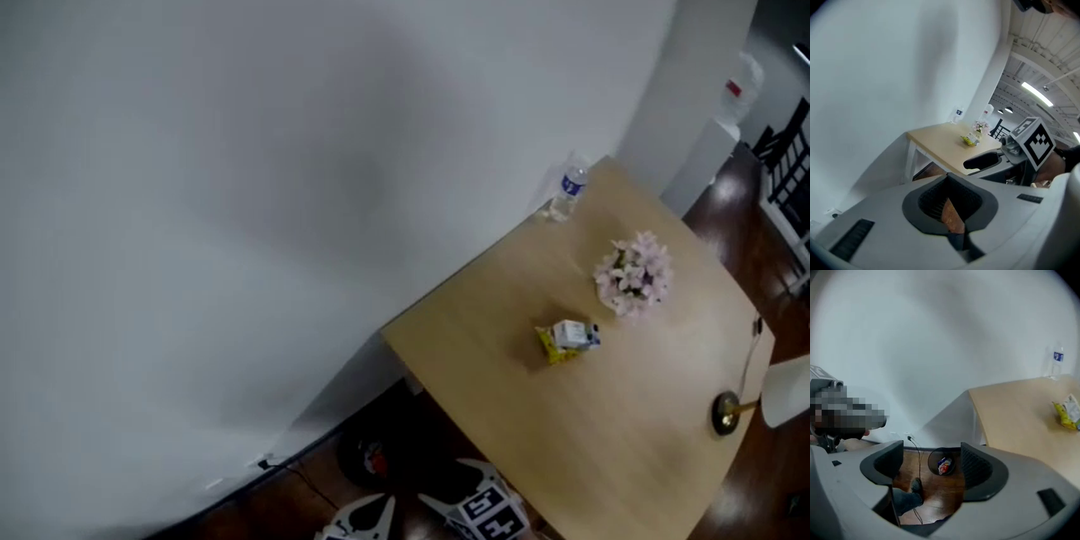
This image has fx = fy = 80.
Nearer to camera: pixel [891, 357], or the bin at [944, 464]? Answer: pixel [891, 357]
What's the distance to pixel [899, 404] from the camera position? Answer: 469 millimeters
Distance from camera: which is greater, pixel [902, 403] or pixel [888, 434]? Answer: pixel [888, 434]
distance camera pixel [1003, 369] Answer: 323 millimeters
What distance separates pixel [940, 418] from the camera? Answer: 530 millimeters
